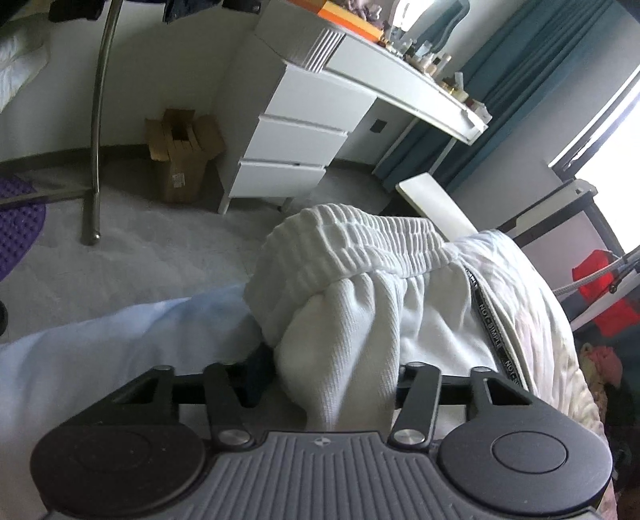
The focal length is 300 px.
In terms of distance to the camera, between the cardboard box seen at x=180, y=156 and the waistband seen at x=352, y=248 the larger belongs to the cardboard box.
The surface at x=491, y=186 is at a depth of 1.492 meters.
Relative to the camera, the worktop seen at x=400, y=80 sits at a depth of 0.823 meters.
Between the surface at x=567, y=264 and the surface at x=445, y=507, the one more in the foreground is the surface at x=445, y=507.
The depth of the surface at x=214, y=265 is 0.927 meters.
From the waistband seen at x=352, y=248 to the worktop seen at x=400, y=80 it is 0.968 meters.
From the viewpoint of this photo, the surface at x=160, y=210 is 0.918 meters away.
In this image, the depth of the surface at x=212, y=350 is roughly 0.161 meters.
